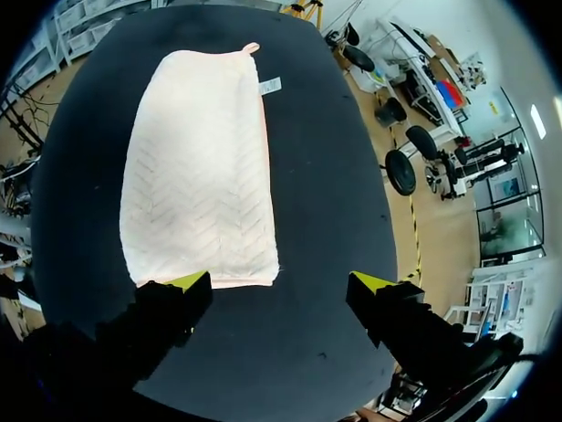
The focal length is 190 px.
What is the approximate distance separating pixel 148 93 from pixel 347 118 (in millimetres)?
365

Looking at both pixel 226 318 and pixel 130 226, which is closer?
pixel 130 226

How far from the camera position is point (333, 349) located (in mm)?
242

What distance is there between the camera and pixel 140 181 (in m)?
0.172

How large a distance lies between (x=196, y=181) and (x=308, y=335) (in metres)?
0.256

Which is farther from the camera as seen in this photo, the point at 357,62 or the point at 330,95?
the point at 357,62

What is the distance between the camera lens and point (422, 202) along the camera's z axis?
4.998ft

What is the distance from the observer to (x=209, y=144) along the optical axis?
0.699ft

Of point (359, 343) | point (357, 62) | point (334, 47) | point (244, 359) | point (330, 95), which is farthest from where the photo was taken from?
point (334, 47)

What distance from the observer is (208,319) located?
19.9 centimetres

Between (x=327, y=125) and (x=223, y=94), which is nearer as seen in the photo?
(x=223, y=94)

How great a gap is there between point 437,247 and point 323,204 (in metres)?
2.045

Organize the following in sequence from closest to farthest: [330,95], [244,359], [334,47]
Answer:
[244,359] → [330,95] → [334,47]

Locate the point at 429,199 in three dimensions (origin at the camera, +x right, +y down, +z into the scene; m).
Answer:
(1.560, -0.118, 1.583)

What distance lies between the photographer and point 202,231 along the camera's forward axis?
0.623 ft

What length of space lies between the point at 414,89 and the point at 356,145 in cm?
252.4

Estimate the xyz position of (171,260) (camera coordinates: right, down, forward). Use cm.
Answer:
(-10.8, 4.9, 16.4)

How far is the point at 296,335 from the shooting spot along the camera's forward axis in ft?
0.755

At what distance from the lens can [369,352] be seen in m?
0.262

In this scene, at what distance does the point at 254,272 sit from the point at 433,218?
2132 mm

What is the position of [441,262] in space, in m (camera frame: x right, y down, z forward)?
(1.751, 0.568, 1.505)

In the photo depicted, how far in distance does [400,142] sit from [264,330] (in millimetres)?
1944

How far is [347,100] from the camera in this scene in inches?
14.31
